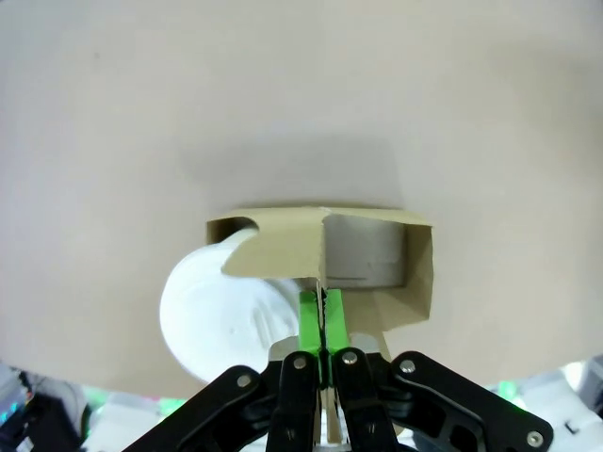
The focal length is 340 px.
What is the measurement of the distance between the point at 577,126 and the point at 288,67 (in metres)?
0.363

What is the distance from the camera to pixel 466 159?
0.329 meters

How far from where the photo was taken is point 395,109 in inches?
12.67

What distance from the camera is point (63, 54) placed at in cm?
30.9

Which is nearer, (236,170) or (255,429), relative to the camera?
(255,429)

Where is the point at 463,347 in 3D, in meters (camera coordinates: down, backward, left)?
(0.144, -0.371, -0.199)

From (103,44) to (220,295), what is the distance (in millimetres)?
341

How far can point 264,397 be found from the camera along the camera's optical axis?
97 millimetres

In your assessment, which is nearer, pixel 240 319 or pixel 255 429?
pixel 255 429

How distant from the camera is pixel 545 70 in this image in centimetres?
30.5

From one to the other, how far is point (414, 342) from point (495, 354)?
0.405ft

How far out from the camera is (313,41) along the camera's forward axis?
0.310 metres

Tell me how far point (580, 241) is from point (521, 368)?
19.2 cm

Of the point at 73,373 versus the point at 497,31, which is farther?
the point at 73,373

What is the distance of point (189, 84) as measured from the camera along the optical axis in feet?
1.049

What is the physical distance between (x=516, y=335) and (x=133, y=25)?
60.1 cm

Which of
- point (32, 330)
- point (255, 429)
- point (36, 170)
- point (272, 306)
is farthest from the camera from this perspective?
point (32, 330)

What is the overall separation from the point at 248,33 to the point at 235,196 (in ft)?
0.564

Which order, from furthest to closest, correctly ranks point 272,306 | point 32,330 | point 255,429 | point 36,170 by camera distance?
point 32,330
point 36,170
point 272,306
point 255,429

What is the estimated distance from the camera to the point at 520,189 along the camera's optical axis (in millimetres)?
334

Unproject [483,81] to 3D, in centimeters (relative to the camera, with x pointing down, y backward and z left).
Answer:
(-16.4, -31.2, -20.0)

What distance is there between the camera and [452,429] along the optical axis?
0.267 ft

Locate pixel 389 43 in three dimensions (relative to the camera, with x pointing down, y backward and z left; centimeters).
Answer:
(-19.3, -30.8, -9.1)
